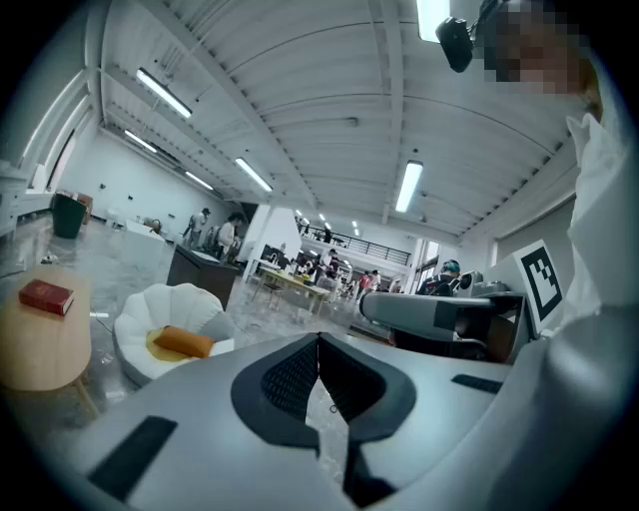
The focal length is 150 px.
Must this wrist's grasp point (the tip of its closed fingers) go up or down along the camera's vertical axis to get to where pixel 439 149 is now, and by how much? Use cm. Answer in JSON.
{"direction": "up", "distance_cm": 139.5}

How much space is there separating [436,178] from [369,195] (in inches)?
55.36

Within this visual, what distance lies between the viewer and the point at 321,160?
246.7 cm

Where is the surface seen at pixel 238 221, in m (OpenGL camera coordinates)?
(-1.397, 0.611, -2.404)

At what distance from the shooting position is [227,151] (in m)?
2.858

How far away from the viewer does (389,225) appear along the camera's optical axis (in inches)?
136.68

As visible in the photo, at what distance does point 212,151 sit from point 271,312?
4054 mm

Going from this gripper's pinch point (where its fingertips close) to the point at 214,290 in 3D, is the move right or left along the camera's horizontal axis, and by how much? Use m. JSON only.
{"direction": "left", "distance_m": 1.156}

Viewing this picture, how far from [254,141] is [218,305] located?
2.942m

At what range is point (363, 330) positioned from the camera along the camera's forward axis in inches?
118.24

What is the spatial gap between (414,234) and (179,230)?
23.476 feet

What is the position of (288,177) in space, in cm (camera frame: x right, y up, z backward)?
(-74.8, 193.6, -340.1)

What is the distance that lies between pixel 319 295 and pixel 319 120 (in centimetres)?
283.7

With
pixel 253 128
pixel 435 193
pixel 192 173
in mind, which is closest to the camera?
pixel 253 128

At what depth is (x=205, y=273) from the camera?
130.3 centimetres

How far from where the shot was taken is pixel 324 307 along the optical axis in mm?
3742

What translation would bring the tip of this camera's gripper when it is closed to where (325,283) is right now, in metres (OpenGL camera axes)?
(0.204, -0.757, -4.219)

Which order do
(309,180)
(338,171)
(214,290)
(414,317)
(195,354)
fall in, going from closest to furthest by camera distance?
(414,317)
(195,354)
(214,290)
(338,171)
(309,180)

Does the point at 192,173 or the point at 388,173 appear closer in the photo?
the point at 388,173

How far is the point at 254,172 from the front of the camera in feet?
9.748

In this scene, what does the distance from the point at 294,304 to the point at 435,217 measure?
4.004 metres

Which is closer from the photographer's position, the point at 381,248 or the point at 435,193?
the point at 435,193

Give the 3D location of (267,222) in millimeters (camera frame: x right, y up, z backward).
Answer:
(-1599, 1060, -4479)

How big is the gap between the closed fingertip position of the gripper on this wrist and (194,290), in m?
1.463

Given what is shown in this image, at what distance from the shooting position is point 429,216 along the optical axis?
276.3 cm

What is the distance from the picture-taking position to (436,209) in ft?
8.030

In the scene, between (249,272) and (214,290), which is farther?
(249,272)
